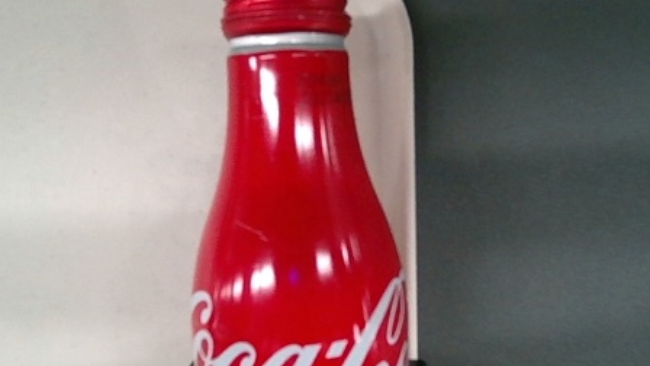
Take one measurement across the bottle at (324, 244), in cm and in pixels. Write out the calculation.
Actual span ≈ 4.1 cm
Endpoints: (200, 244), (393, 244)
Span in pixels = 393 − 200 = 193 px
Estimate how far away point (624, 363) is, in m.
0.186
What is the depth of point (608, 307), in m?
0.185
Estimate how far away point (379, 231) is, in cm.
11.8
